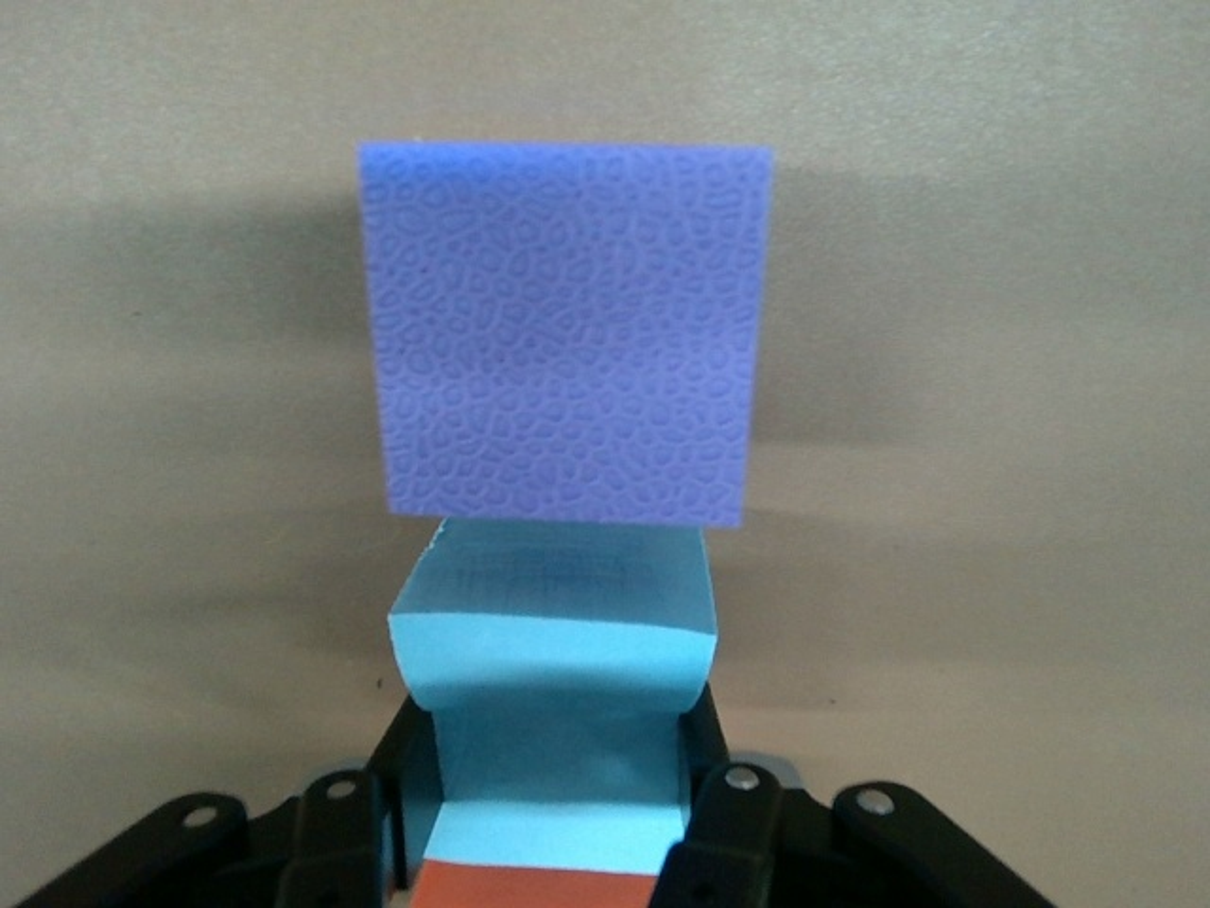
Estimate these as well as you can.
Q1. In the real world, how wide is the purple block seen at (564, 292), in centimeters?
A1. About 5.9cm.

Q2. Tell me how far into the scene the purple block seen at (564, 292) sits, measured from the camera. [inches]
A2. About 4.3in.

